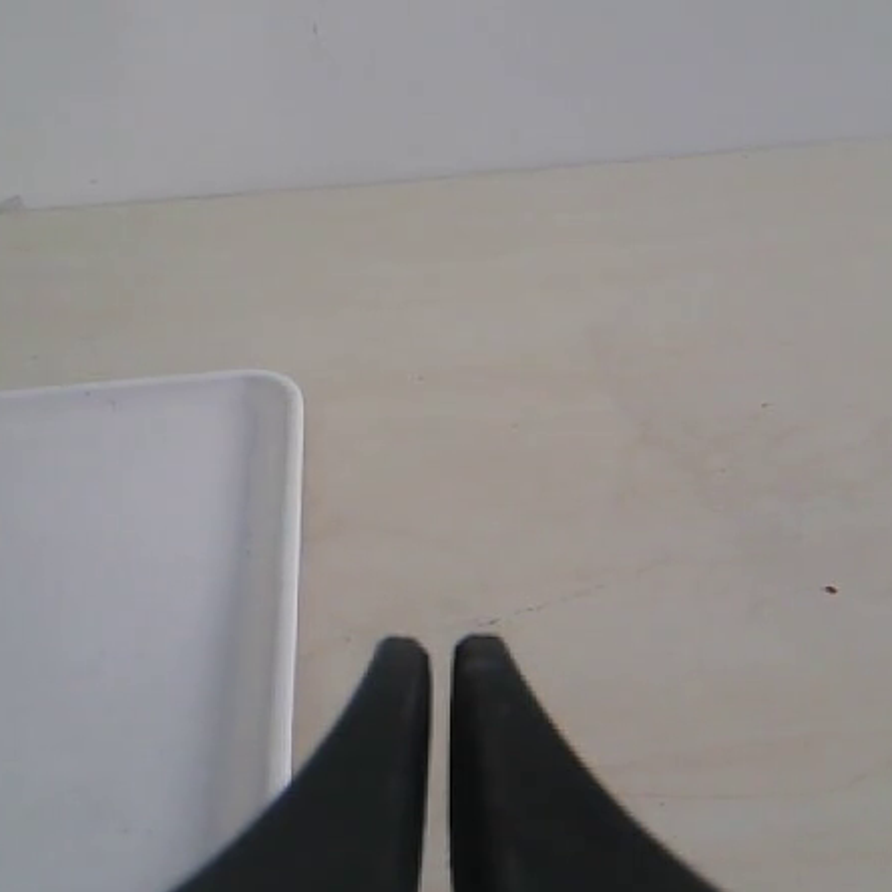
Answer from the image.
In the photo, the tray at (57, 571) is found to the left of the gripper.
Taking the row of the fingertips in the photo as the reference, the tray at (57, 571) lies above it.
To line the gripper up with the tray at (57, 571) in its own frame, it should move 14.4 centimeters to the left and 10.4 centimeters down.
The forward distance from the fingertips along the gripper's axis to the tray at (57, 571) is 23.1 centimeters.
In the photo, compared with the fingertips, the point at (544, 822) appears lower.
